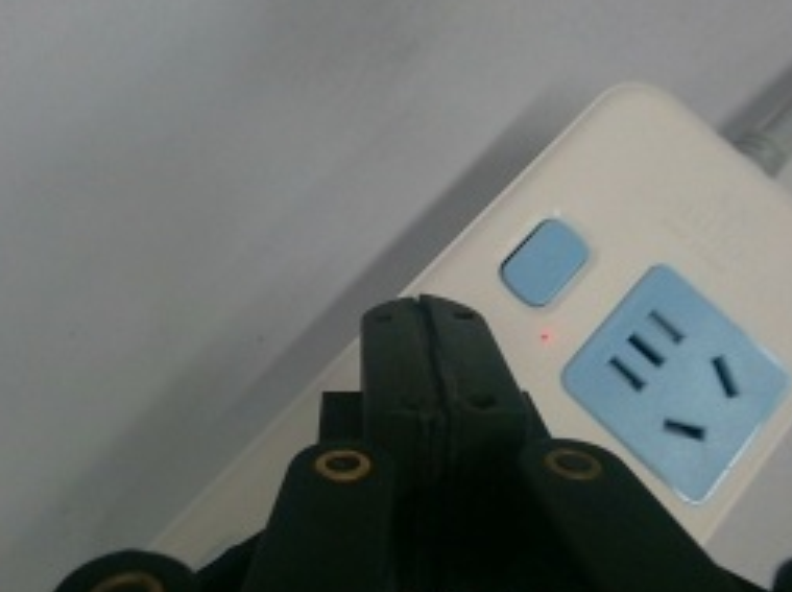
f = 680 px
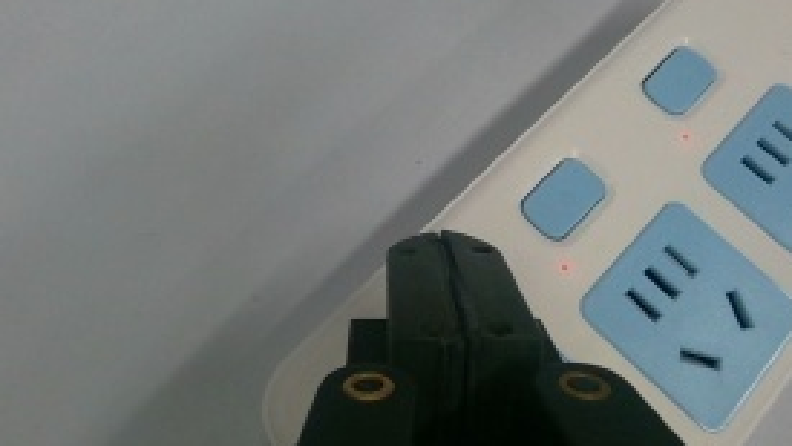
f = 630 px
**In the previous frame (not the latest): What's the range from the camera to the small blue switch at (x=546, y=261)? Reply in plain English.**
It's about 13.2 centimetres away.

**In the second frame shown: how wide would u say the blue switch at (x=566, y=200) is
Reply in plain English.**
About 1.2 centimetres across.

